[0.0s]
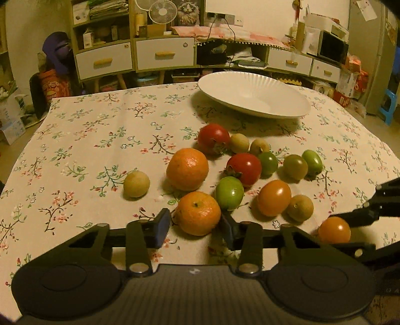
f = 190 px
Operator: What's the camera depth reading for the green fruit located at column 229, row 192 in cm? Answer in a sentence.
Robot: I'd estimate 16.0 cm.
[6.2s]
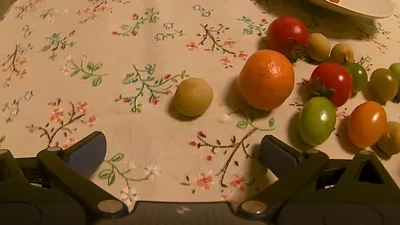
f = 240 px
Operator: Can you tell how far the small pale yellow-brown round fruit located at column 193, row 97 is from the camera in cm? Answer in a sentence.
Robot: Its depth is about 15.6 cm.
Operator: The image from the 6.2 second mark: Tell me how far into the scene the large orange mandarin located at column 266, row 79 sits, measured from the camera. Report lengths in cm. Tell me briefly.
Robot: Estimated at 14.8 cm.
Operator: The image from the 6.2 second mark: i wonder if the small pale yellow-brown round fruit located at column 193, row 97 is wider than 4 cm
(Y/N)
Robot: N
